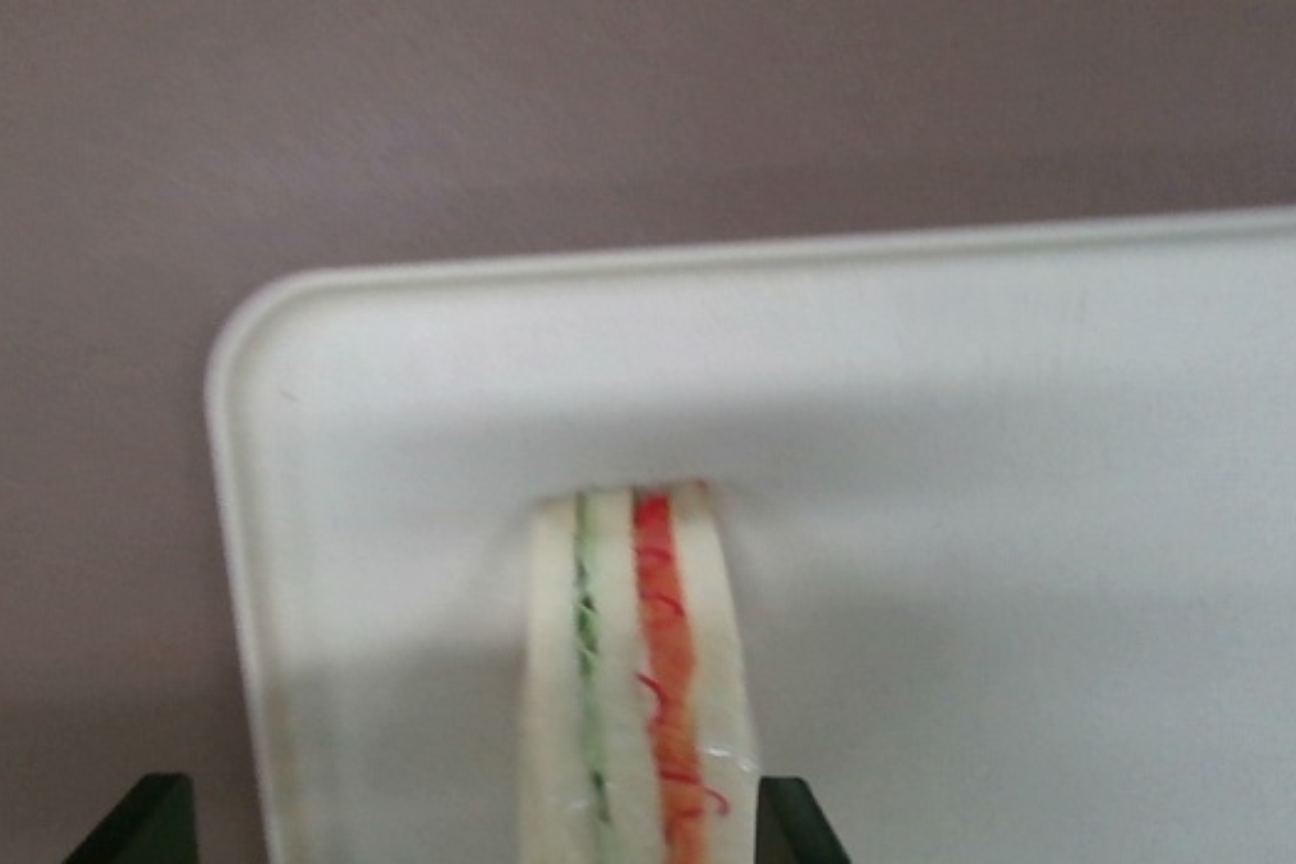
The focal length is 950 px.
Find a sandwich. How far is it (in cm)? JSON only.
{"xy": [639, 767], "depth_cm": 21.3}
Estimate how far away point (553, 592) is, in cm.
24.5
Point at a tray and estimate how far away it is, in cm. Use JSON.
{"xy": [1039, 374], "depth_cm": 25.4}
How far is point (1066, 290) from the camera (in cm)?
25.0
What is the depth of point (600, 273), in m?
0.251
